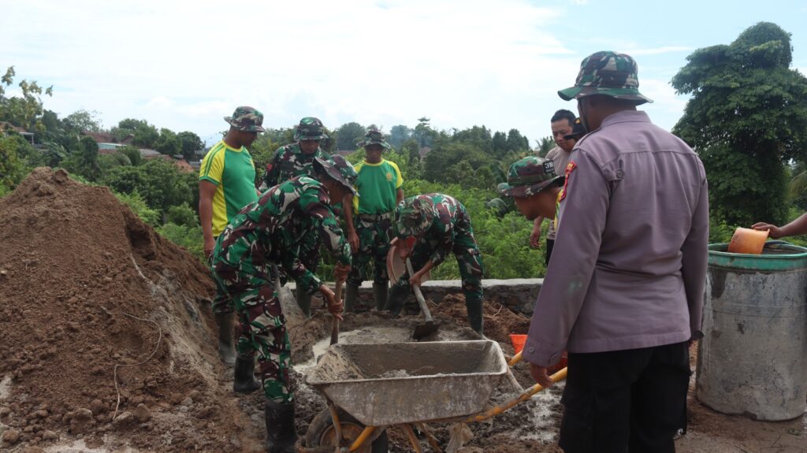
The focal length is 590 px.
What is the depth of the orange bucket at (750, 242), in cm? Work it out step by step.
Edges: (730, 240), (767, 240)
True size ≈ 23.0 cm
Apparent size = 767 − 730 = 37 px
Depth = focal length × true size ÷ apparent size = 590 × 23.0 ÷ 37 = 366.8 cm
